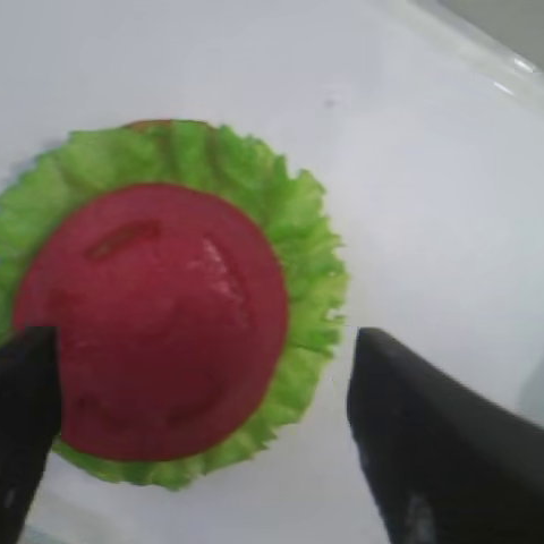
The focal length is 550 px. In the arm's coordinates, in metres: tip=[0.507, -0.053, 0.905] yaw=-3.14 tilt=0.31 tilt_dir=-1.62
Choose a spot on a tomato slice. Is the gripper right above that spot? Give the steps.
Tomato slice: at (152, 317)
Where the gripper would land: (204, 339)
Gap right in the image: about -0.014 m
Gap up in the image: about 0.006 m
Image right, in the arm's axes = (cos(yaw), sin(yaw)) = (cos(-3.14), sin(-3.14)) = (-1.000, -0.002)
Image up, in the arm's axes = (-sin(yaw), cos(yaw)) = (0.002, -1.000)
Move = gap right * image right + gap up * image up = -0.014 * (-1.000, -0.002) + 0.006 * (0.002, -1.000) = (0.014, -0.006) m
New position = tip + move = (0.507, -0.053) + (0.014, -0.006) = (0.521, -0.059) m
Length of the move = sqrt(0.014^2 + (-0.006)^2) = 0.015 m
Lined up (within 0.02 m)? 0.015 < 0.02, so yes
